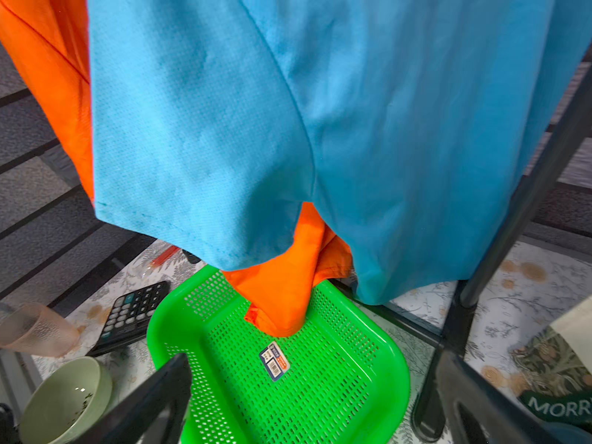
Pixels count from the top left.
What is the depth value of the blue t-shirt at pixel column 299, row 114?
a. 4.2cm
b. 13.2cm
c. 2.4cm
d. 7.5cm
b
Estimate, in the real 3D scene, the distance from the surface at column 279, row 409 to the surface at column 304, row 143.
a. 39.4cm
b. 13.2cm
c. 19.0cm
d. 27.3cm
a
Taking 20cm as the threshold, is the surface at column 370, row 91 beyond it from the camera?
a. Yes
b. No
b
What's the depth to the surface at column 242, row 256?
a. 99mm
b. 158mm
b
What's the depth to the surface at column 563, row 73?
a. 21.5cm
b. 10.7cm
a
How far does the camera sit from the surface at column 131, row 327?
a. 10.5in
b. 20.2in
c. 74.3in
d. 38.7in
b
